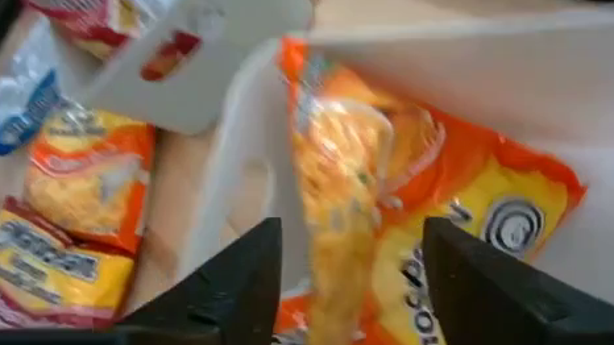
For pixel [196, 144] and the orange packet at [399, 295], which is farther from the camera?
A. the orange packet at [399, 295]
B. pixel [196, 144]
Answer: B
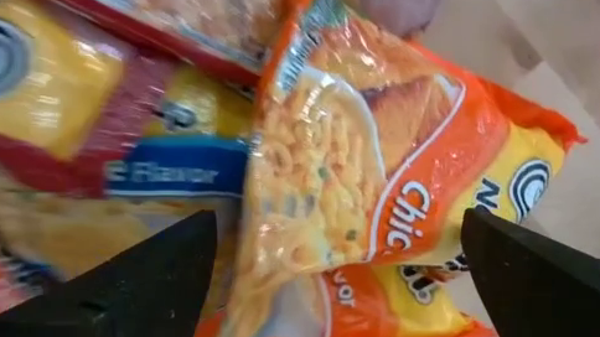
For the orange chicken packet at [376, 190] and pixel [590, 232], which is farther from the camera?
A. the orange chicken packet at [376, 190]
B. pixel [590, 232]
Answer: B
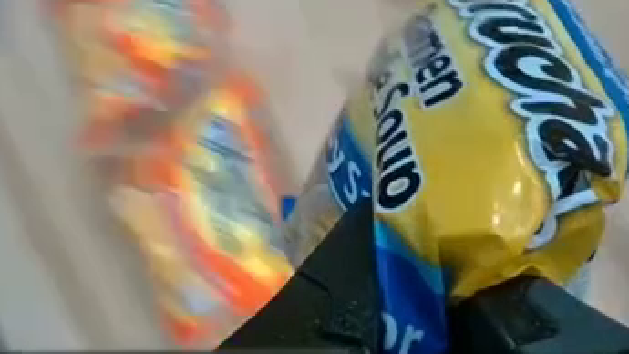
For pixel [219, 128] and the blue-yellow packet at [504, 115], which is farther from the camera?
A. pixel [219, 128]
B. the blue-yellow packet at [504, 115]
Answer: A
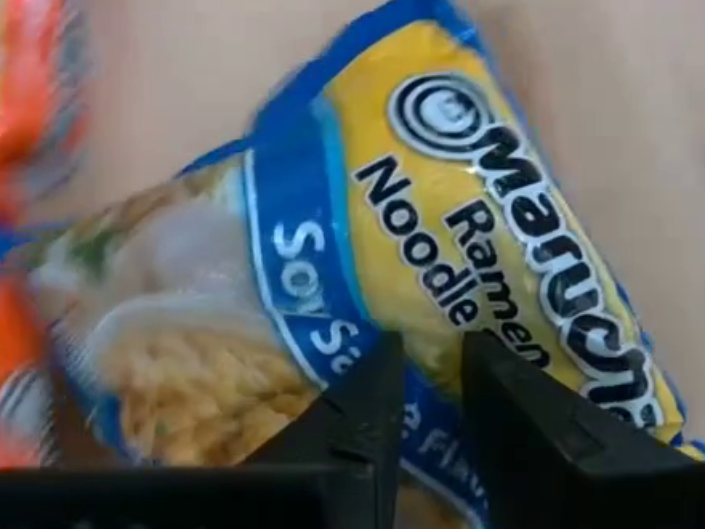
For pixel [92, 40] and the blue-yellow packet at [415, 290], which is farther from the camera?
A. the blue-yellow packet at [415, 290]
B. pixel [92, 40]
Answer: B
